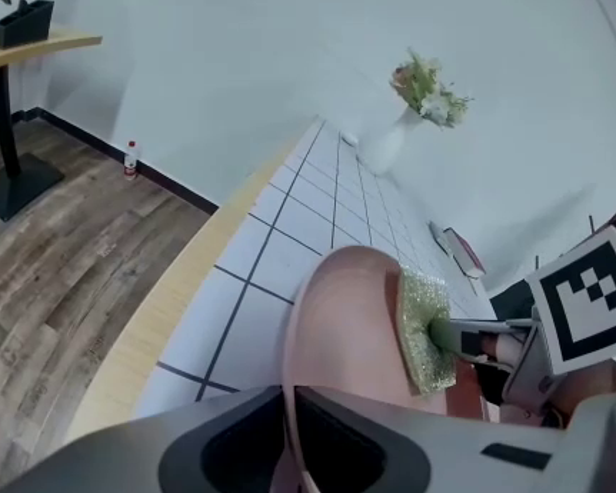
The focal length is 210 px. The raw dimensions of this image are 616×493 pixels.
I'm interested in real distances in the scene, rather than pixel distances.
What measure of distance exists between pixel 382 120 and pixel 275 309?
890 millimetres

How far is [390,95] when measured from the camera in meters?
0.72

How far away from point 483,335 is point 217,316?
7.74 inches

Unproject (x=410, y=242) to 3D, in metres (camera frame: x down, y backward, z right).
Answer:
(-0.013, -0.430, 0.212)

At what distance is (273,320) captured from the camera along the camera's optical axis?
130 millimetres

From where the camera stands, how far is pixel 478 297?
2.037 ft

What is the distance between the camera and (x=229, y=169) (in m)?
0.98

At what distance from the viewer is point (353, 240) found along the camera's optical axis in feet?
0.88

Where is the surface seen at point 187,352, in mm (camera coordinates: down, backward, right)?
(51, -88, -59)

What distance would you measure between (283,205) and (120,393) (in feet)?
0.67

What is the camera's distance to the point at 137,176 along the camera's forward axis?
1005 millimetres

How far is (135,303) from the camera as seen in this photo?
0.64 metres

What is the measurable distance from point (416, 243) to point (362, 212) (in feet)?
0.61

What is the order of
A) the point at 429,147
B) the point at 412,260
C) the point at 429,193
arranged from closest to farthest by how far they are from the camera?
the point at 412,260 → the point at 429,147 → the point at 429,193

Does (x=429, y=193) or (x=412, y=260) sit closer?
(x=412, y=260)

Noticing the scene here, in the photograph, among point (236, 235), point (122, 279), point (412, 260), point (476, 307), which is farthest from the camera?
point (122, 279)

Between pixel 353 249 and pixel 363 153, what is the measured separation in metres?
0.51

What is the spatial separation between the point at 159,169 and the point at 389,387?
1332 millimetres

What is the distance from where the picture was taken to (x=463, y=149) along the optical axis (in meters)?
0.78

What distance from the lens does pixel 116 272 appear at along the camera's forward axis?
26.21 inches

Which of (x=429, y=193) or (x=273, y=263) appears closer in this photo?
(x=273, y=263)

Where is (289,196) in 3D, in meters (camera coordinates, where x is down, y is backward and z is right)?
(-0.057, -0.243, -0.020)

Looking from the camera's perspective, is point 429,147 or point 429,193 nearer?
point 429,147
